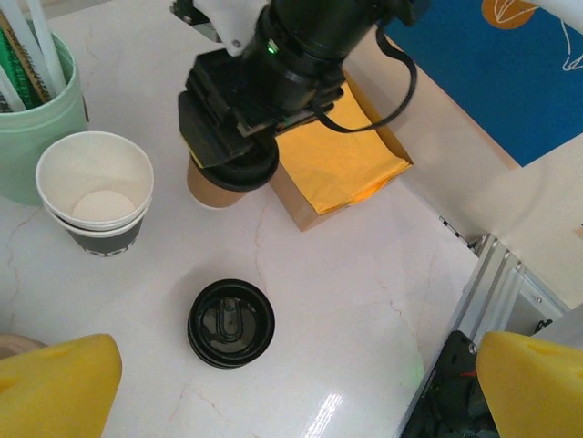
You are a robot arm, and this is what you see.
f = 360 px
Q1. quick one: does the stacked black-sided paper cups at <96, 196> move right or left to get to the loose black lid at <231, 322>?
A. right
B. left
A1. A. right

Q2. Does the loose black lid at <231, 322> span more than 20 cm in width?
A. No
B. Yes
A2. A. No

Q3. In the image, to move the stacked black-sided paper cups at <96, 196> to the loose black lid at <231, 322>, is the direction down or up?
A. up
B. down
A3. B. down

